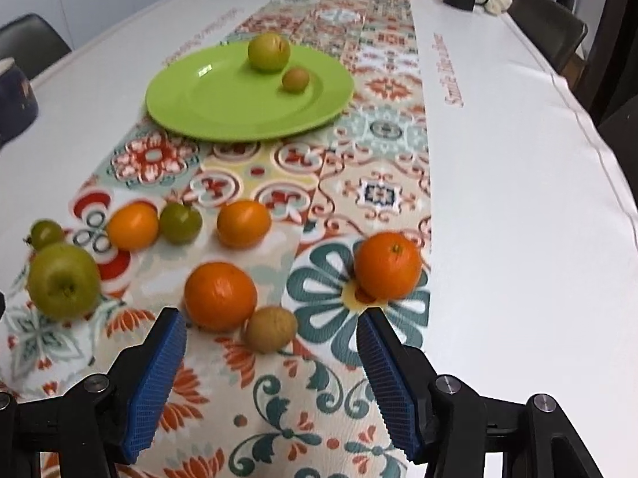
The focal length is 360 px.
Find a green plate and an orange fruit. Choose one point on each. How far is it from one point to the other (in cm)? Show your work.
Green plate: pixel (209, 95), depth ≈ 36.0 cm
Orange fruit: pixel (219, 293), depth ≈ 17.7 cm
Offset across the image ≈ 17.3 cm
Depth offset = 36.0 - 17.7 = 18.3 cm
Total distance = √(offset across the image² + depth offset²) = √(17.3² + 18.3²) = 25.2 cm
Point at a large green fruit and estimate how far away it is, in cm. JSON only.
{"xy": [65, 291], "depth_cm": 17.8}
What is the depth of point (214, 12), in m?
0.593
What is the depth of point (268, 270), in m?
0.224
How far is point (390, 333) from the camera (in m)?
0.101
